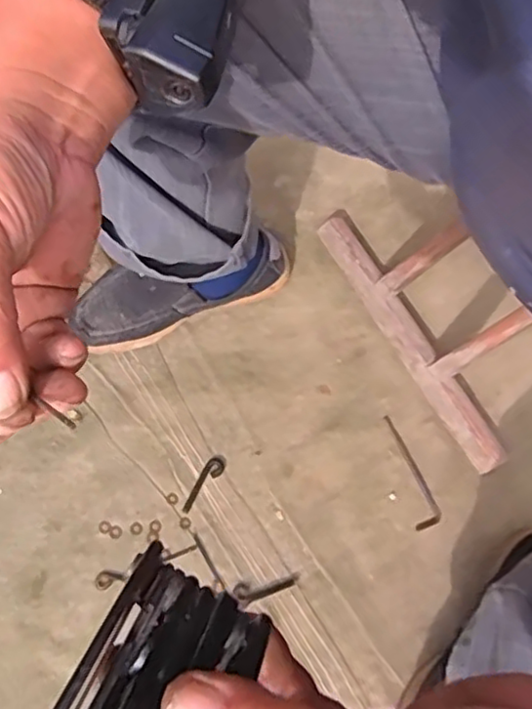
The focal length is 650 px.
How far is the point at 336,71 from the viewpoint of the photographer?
37.7cm

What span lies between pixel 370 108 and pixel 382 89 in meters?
0.015

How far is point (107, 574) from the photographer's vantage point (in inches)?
25.73

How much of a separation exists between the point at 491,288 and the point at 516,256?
470 millimetres

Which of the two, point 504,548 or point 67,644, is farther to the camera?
point 504,548

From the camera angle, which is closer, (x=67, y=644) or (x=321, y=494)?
(x=67, y=644)

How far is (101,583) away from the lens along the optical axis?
64.8cm

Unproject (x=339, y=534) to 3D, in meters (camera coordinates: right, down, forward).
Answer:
(0.068, 0.174, 0.694)

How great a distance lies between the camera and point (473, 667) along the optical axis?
0.566 metres

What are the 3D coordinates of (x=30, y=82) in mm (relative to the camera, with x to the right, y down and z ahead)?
(-87, -102, 221)

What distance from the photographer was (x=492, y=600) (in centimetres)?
57.2

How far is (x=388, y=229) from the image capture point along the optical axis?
82.7 centimetres

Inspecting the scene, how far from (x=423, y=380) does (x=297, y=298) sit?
0.165 meters

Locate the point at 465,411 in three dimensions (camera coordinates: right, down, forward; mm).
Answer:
(203, 53, 727)

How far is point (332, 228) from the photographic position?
771mm

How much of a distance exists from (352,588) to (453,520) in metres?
0.125

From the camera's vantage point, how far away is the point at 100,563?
0.657 meters

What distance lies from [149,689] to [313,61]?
0.327 m

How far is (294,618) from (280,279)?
0.354m

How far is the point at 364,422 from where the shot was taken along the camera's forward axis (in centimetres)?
74.1
